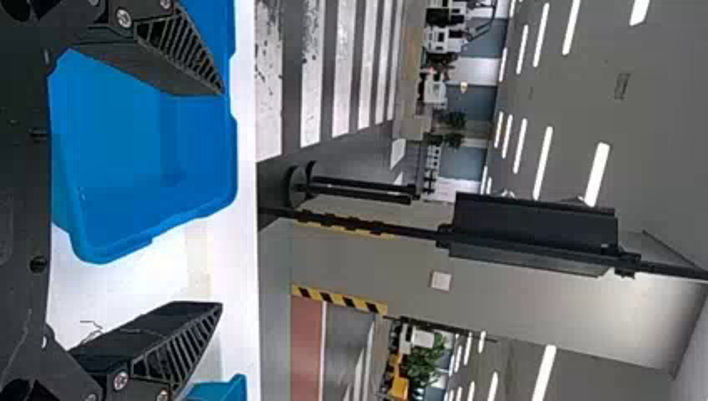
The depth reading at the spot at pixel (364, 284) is 9ft.
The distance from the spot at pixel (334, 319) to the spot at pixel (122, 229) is 14ft.
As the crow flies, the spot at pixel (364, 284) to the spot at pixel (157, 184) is 8ft.
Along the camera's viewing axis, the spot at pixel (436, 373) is 35ft out.
